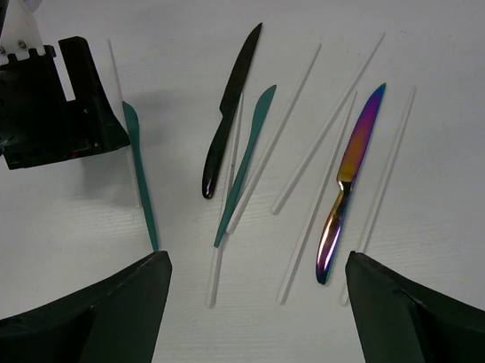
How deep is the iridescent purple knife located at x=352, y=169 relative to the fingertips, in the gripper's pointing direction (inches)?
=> 6.8 in
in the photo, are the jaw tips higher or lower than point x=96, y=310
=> higher
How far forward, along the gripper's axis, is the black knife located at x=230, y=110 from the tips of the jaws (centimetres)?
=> 25.1 cm
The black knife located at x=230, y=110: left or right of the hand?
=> left
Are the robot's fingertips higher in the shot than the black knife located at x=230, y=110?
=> no
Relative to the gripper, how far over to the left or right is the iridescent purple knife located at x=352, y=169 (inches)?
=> 3.7 in to the right
